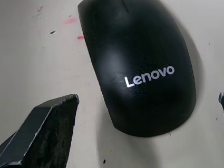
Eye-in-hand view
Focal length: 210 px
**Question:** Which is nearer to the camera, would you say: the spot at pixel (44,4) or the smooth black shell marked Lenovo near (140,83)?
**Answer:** the smooth black shell marked Lenovo near (140,83)

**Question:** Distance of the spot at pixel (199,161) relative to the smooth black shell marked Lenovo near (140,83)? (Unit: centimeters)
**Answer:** 5 cm

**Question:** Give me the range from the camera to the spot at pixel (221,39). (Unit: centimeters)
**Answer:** 13 cm

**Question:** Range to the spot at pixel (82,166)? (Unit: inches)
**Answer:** 4 in

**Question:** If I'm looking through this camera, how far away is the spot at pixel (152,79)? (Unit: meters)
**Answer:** 0.10 m

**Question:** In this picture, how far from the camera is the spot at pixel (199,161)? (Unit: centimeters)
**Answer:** 10 cm

